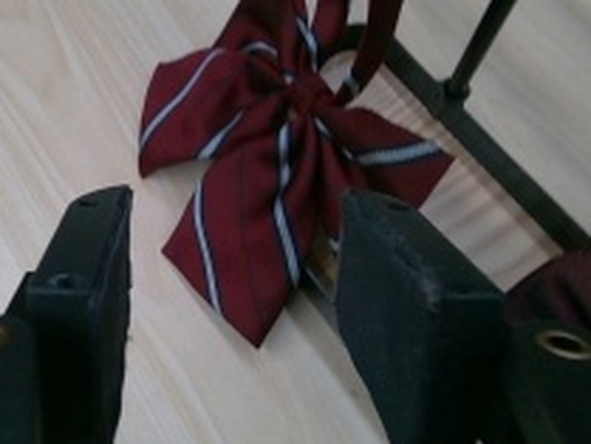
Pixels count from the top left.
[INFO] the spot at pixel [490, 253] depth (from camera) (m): 0.277
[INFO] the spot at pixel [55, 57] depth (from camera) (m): 0.304
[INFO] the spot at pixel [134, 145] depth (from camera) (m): 0.292
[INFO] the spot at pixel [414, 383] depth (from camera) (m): 0.078
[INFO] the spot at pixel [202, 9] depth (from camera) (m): 0.319
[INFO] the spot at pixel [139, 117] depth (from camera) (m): 0.296
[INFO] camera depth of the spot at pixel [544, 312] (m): 0.221
